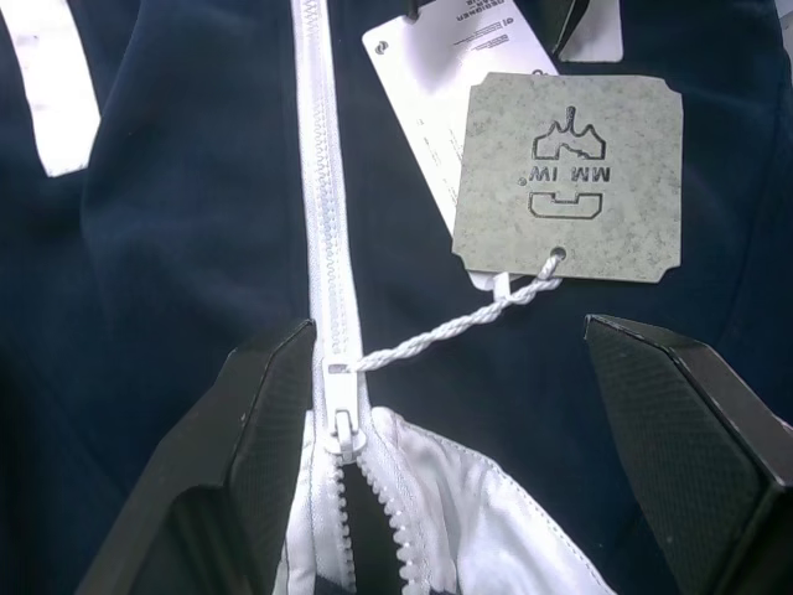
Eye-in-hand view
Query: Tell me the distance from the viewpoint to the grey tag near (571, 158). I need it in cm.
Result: About 16.1 centimeters from the camera.
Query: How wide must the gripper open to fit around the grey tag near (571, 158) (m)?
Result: roughly 0.070 meters
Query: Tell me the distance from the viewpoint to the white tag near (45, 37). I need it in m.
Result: Maybe 0.200 meters.
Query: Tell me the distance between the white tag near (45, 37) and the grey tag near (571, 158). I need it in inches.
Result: About 8.5 inches.
